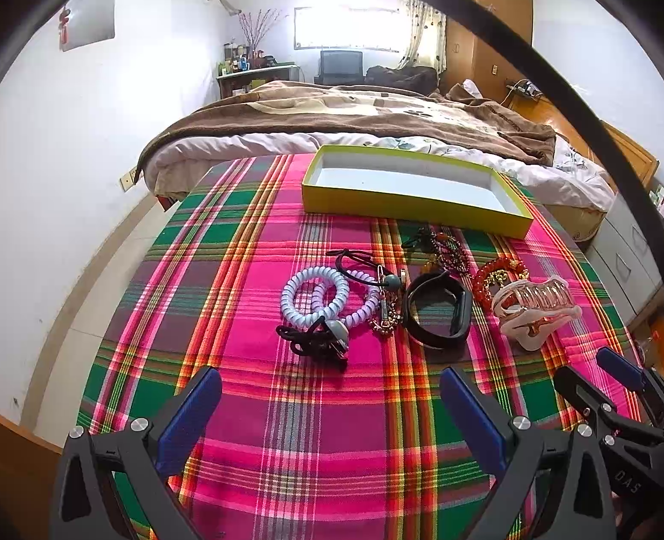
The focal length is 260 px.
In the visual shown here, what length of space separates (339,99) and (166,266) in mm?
1102

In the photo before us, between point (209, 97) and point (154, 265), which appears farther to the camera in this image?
point (209, 97)

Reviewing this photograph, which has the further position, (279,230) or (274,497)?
(279,230)

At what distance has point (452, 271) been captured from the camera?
225 mm

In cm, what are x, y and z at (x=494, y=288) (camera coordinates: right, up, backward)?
(15.2, -1.5, -21.1)

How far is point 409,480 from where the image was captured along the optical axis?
107 millimetres

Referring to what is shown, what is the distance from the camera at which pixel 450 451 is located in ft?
0.387

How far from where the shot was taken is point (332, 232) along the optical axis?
0.264m

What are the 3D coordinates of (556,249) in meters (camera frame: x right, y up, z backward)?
(0.309, 0.036, -0.263)

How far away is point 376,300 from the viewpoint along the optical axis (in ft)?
0.612

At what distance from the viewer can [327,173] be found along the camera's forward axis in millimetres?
362

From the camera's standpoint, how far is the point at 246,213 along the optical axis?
0.293 meters

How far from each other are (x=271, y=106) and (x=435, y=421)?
1.047 m

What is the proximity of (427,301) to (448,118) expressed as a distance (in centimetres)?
127.8

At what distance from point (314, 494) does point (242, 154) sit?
74.2 centimetres

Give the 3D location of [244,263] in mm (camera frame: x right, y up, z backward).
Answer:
(-80, 7, -232)

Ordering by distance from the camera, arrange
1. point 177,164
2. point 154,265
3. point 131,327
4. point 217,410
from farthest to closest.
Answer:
point 177,164 > point 154,265 > point 131,327 > point 217,410

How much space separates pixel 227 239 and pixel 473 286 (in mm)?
244

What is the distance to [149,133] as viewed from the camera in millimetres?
1202

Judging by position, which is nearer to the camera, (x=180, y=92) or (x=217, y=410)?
(x=217, y=410)

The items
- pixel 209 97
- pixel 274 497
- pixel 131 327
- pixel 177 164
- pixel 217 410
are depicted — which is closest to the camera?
pixel 274 497

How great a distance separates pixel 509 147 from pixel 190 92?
2.176 m

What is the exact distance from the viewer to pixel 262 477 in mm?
109
